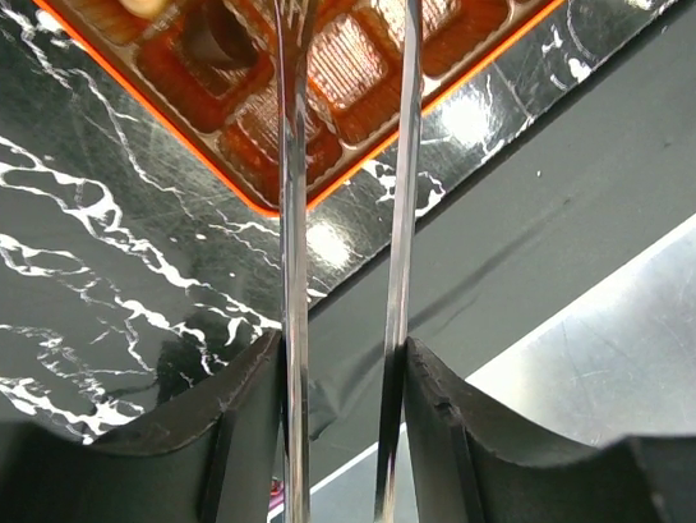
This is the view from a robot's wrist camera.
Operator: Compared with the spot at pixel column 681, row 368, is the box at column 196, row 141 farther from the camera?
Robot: no
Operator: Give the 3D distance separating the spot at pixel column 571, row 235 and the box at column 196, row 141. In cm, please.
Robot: Close to 23.2 centimeters.
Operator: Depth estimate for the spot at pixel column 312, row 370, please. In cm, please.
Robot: Approximately 33.9 centimeters.
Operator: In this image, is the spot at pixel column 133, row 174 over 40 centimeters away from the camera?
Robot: no
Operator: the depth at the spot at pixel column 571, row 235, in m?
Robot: Maybe 0.313 meters.
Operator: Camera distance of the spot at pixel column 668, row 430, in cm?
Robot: Close to 42.8 centimeters.
